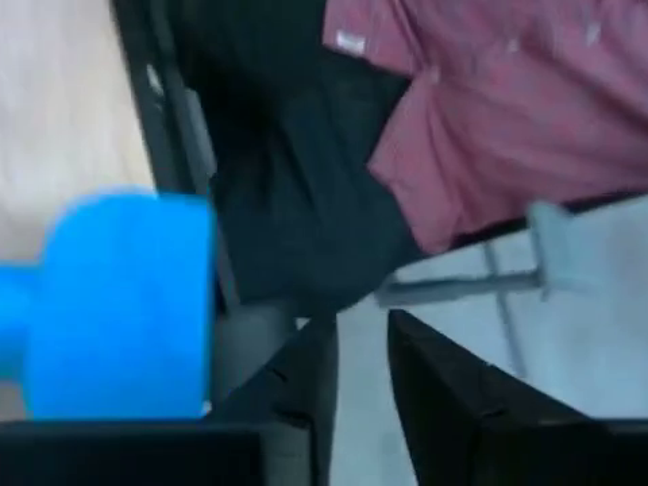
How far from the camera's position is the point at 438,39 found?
45.8 cm

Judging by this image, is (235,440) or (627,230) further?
(627,230)

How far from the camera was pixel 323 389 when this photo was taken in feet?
0.225

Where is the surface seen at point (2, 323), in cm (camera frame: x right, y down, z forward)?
(-7.0, 1.7, 9.3)

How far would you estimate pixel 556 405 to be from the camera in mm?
61

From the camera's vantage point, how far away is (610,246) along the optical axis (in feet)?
4.763

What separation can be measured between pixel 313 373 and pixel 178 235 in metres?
0.055

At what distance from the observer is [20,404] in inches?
4.39

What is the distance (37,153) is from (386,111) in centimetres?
39.2

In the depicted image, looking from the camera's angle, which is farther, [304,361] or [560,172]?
[560,172]

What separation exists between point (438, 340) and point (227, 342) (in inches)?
3.15

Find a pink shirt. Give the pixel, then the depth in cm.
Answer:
[531, 108], 43.9 cm

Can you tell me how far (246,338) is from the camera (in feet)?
0.481

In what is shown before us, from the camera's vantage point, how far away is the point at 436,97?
1.582 feet

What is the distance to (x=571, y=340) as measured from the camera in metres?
1.242

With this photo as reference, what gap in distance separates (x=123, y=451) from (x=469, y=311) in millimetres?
1107

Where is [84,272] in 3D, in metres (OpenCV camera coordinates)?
(-0.054, 0.007, 0.096)
